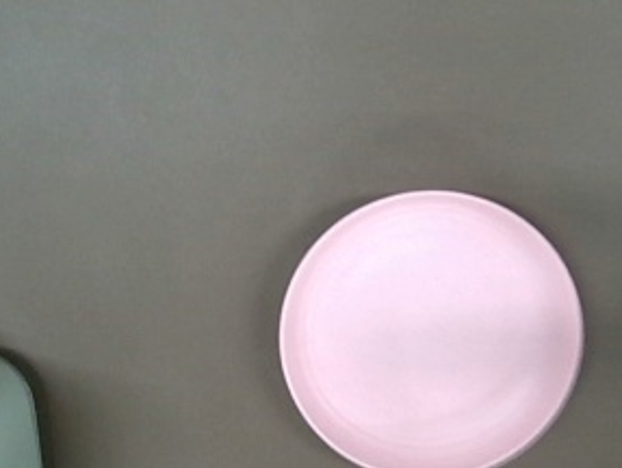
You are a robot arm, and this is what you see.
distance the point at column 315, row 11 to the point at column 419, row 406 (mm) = 276
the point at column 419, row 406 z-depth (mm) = 581
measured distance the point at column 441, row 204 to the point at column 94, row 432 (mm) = 293
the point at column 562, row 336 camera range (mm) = 563
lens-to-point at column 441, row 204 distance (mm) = 561
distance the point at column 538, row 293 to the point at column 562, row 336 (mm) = 34
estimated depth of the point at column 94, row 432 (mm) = 601
